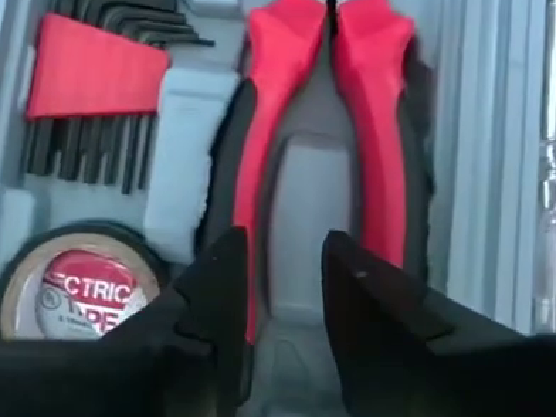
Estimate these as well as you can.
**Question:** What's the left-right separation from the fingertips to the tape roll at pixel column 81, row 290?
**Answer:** left by 0.053 m

